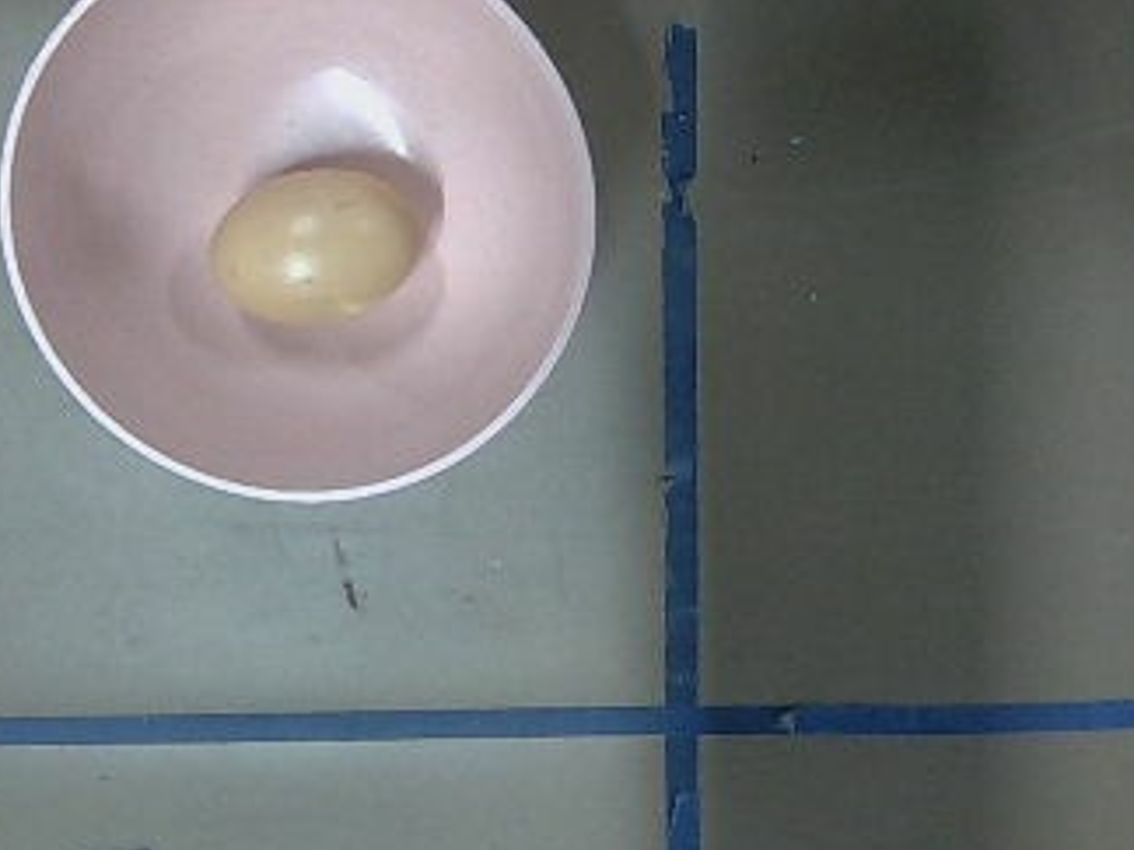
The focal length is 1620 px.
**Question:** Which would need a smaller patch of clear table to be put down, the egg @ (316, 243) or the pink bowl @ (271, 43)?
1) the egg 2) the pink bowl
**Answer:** 1

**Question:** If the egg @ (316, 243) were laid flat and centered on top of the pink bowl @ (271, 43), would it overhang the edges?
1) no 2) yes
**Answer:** 1

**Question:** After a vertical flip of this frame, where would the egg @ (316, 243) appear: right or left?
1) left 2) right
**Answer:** 1

